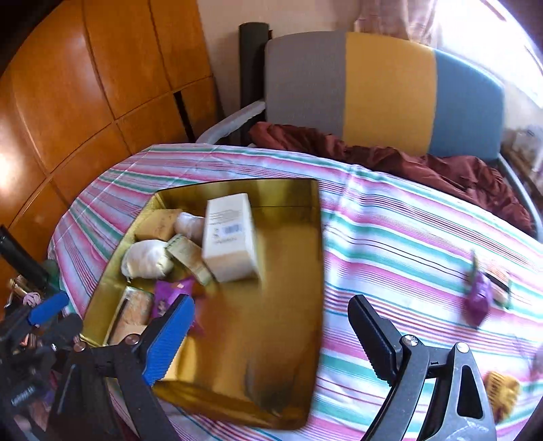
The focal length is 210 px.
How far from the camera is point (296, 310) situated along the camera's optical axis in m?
0.212

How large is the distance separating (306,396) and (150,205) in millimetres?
346

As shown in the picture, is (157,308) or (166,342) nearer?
(166,342)

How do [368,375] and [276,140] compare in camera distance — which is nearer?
[368,375]

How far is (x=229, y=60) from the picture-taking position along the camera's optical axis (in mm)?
942

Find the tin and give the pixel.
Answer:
[319,237]

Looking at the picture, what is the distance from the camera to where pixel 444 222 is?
25.5 cm

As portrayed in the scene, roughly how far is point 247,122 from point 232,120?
13.2cm

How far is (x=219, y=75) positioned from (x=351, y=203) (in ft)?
4.390

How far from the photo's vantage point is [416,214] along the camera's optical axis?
272 millimetres

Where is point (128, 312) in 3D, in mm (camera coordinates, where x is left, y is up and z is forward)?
(174, -93, 201)

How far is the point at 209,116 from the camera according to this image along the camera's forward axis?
1.147 meters

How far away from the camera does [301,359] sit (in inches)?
6.95

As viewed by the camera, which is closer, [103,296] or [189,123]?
[103,296]

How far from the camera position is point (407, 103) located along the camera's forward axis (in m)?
0.550

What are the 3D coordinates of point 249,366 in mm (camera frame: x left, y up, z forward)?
(20, -129, 178)

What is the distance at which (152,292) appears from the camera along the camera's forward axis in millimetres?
239

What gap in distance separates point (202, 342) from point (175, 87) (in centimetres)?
123.2
